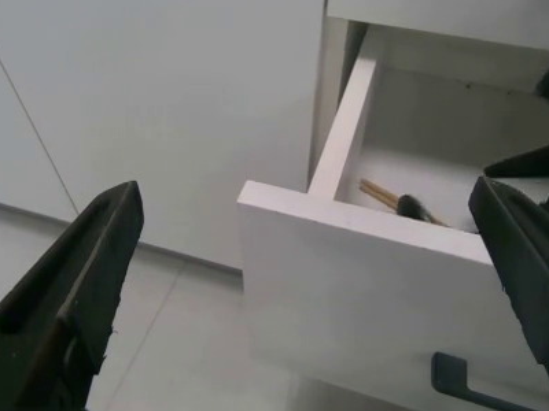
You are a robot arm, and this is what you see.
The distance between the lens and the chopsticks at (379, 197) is 48 cm.
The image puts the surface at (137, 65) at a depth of 48 cm.
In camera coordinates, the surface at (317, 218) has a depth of 23 cm.
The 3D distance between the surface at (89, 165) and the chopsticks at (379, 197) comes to 42 cm.
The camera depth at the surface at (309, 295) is 28 cm.
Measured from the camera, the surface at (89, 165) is 65 cm away.
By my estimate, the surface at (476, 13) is 35 cm from the camera.
